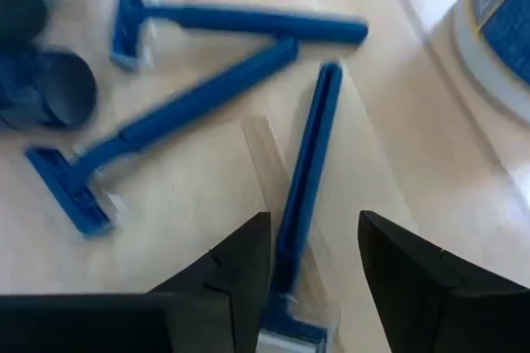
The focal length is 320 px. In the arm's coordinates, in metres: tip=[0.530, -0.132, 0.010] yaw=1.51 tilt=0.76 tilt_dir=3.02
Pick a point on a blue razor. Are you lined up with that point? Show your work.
Blue razor: at (307, 186)
Where the gripper would land if lowered vertically: (316, 236)
Offset right in the picture: about -0.003 m
Offset up in the picture: about 0.018 m
Picture right, in the arm's axes = (cos(yaw), sin(yaw)) = (cos(1.51), sin(1.51)) = (0.061, 0.998)
Picture up, in the arm's axes = (-sin(yaw), cos(yaw)) = (-0.998, 0.061)
Move = offset right * picture right + offset up * picture up = -0.003 * (0.061, 0.998) + 0.018 * (-0.998, 0.061) = (-0.018, -0.002) m
New position = tip + move = (0.530, -0.132) + (-0.018, -0.002) = (0.512, -0.134) m
Distance to move = sqrt((-0.018)^2 + (-0.002)^2) = 0.018 m
Lined up (within 0.02 m)? 0.018 < 0.02, so yes
